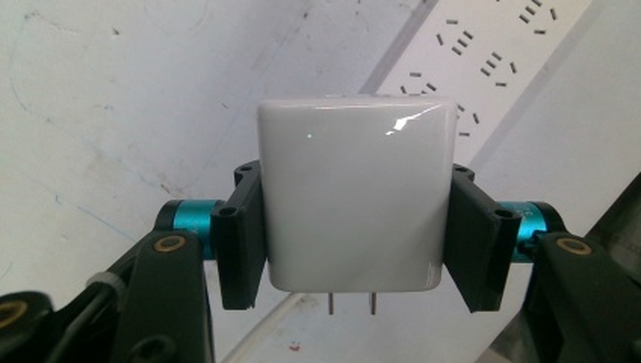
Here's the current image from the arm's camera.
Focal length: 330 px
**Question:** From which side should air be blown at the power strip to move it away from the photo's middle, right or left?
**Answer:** Left

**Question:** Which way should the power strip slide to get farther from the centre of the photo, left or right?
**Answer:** Right

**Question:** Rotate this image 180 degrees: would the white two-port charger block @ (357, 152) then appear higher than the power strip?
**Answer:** Yes

